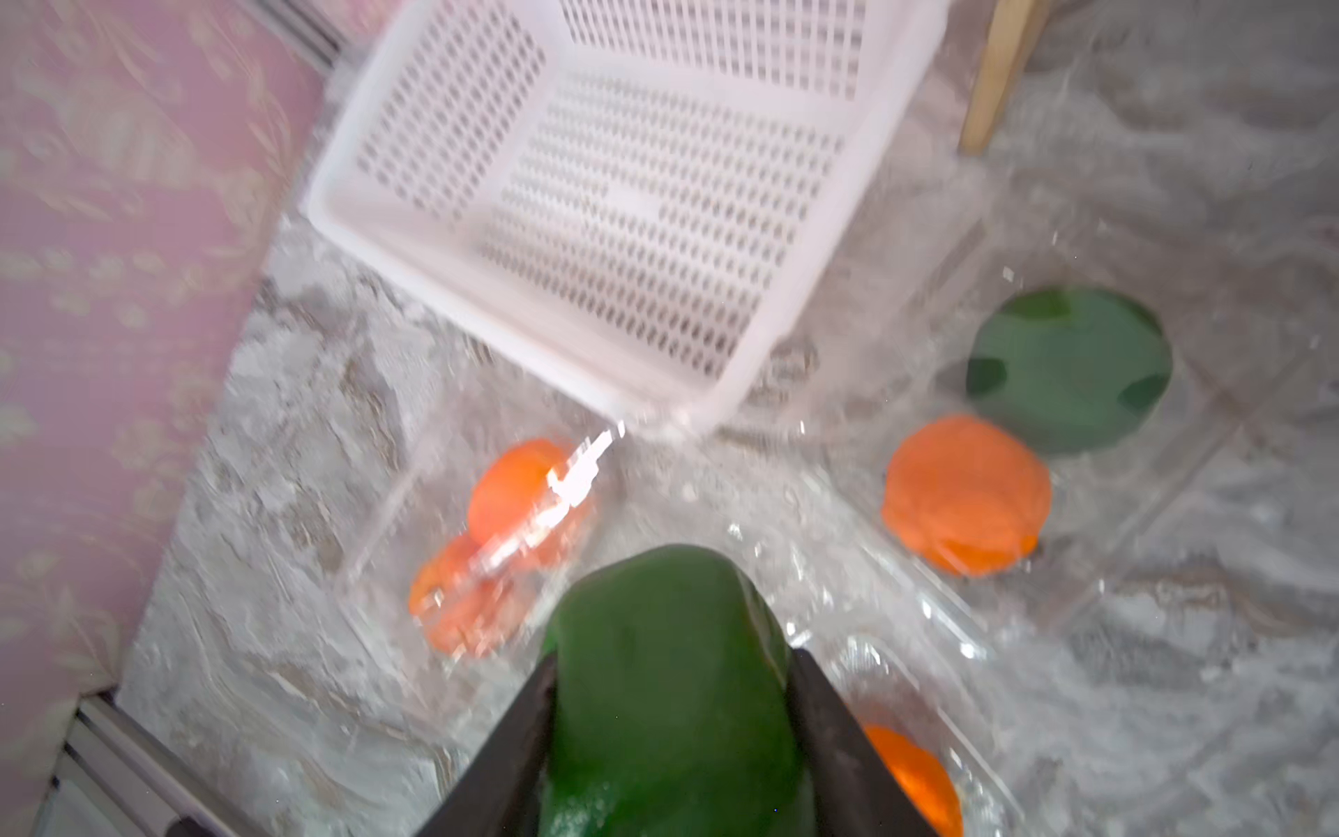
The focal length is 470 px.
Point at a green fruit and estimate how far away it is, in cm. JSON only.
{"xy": [676, 757], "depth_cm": 7.1}
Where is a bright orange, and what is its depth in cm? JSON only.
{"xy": [969, 483], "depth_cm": 19.8}
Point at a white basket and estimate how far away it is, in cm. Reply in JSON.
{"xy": [597, 169], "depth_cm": 37.7}
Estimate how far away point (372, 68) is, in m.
0.333
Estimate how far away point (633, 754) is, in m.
0.072
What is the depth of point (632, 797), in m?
0.069
